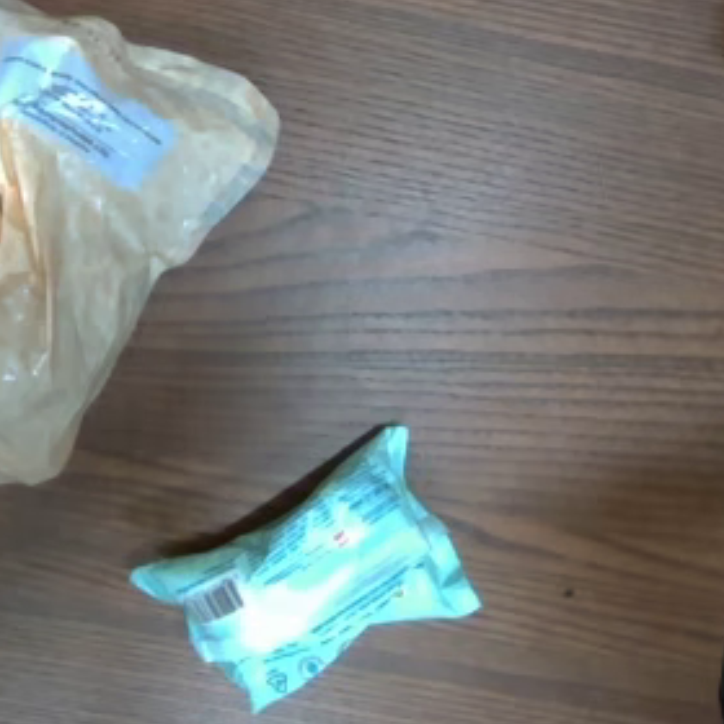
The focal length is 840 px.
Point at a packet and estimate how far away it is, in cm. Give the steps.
Pixel: (350, 567)
Edges: (198, 651), (434, 517)
Apparent size = √((434 − 198)² + (651 − 517)²) = 271 px
Physical size ≈ 11.3 cm
Depth = focal length × physical size ÷ apparent size = 840 × 11.3 ÷ 271 = 35.0 cm
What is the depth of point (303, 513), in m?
0.344
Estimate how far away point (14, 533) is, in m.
0.372
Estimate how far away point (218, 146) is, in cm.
33.1
